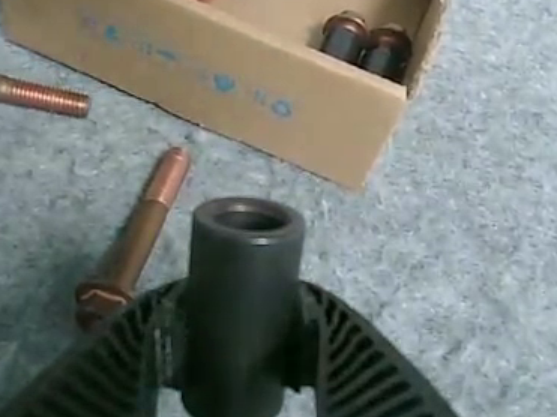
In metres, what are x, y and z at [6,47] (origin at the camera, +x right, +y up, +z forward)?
(-0.106, 0.063, 0.262)

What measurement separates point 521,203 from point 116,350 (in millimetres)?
206

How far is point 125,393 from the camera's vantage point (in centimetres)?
9.6

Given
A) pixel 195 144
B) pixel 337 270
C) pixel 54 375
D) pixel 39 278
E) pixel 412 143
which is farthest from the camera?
pixel 412 143

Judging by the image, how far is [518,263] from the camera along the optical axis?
250mm

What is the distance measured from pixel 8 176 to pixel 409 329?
0.142 metres

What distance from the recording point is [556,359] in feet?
0.752

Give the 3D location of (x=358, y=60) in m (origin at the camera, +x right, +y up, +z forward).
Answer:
(0.034, 0.063, 0.285)

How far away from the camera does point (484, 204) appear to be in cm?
26.5

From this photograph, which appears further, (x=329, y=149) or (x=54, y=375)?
(x=329, y=149)

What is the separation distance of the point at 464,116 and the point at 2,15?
19.3 centimetres

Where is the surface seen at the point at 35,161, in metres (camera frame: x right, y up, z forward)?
(-0.084, 0.016, 0.233)

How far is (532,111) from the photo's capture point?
0.306 meters

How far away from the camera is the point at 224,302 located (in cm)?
11.5

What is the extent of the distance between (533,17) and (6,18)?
260 mm

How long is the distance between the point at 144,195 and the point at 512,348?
13.2 cm

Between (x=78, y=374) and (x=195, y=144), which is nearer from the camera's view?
(x=78, y=374)

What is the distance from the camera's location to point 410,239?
9.72 inches

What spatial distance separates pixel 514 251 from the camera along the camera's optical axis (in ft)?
0.832

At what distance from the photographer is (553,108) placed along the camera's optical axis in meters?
0.310

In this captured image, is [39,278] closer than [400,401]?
No

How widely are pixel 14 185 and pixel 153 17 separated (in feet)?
0.240

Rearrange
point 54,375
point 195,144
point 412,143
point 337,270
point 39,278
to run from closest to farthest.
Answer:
point 54,375, point 39,278, point 337,270, point 195,144, point 412,143
